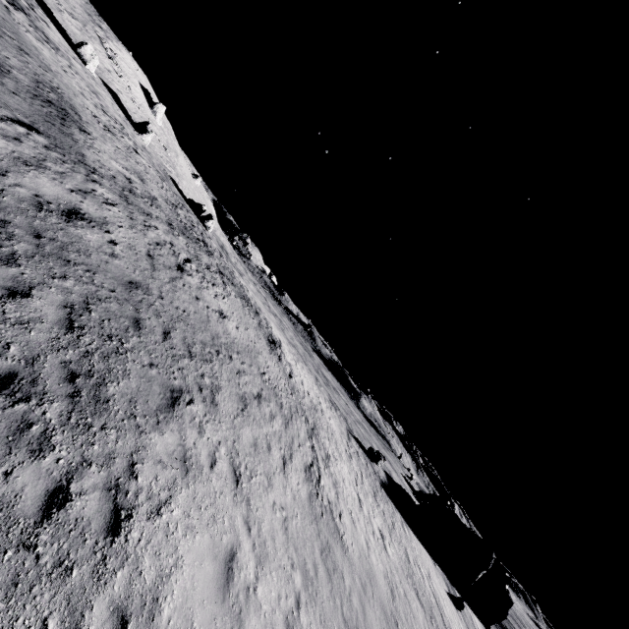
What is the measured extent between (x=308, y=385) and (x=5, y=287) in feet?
79.1

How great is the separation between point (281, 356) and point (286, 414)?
8972 mm

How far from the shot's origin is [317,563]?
36.0ft

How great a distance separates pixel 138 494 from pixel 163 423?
6.13 feet

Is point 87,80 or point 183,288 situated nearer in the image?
point 183,288

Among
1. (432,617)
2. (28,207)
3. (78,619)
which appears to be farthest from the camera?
(432,617)

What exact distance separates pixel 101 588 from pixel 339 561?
10.8 metres

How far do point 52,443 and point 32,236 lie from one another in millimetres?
5371

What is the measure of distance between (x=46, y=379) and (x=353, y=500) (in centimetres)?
1830

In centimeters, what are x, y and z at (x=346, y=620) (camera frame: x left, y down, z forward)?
(-108, 1031, 1059)

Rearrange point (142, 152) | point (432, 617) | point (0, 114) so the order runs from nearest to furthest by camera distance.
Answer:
1. point (0, 114)
2. point (432, 617)
3. point (142, 152)

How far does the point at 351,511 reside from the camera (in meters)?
17.6

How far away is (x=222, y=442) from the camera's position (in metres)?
9.40

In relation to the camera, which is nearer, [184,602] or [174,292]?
[184,602]

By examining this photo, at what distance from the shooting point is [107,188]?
1281 cm

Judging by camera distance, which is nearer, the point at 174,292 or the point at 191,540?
the point at 191,540

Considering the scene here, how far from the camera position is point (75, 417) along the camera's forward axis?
571 cm

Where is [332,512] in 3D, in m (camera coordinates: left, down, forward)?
(-0.86, 9.38, 14.90)

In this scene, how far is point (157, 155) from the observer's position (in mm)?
47562

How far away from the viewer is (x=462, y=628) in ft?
98.6

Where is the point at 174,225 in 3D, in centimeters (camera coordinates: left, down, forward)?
(870, -553, 1955)

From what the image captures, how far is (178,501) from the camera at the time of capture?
6.66 m

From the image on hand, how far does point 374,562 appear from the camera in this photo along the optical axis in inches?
656
